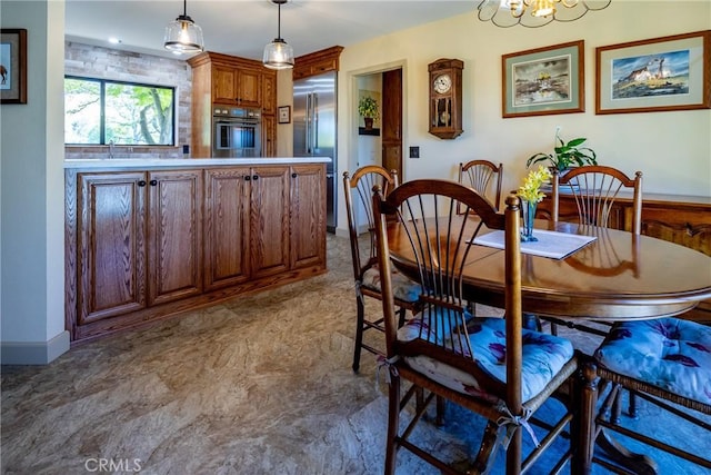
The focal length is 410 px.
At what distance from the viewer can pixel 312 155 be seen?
5797 mm

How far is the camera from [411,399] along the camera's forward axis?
190 centimetres

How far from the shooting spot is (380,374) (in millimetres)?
2068

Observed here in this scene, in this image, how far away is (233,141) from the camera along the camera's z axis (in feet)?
19.4

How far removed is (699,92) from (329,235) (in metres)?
4.08

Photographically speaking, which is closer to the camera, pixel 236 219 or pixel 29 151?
pixel 29 151

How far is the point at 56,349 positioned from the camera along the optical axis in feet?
7.16

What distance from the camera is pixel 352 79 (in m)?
5.28

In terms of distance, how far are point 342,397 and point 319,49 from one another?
15.9 ft

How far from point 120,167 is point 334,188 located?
3464mm

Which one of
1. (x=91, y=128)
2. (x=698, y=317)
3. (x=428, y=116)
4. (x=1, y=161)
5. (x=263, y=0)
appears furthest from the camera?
(x=91, y=128)

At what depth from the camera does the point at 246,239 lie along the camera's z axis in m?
3.13

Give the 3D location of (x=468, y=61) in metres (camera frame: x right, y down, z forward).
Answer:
(1.10, -1.71, 4.02)

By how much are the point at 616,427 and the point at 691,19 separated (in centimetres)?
301

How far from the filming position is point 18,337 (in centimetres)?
213

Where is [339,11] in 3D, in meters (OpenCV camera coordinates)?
(-0.16, -2.21, 4.04)

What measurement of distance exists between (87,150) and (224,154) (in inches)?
65.5

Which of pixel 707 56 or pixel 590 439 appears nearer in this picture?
pixel 590 439

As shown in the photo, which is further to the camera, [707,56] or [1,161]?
[707,56]

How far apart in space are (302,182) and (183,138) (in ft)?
11.2

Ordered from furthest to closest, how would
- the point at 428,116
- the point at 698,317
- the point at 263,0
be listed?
1. the point at 428,116
2. the point at 263,0
3. the point at 698,317

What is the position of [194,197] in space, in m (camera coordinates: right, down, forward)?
(-1.09, -0.27, 2.79)

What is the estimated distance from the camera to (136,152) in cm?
556
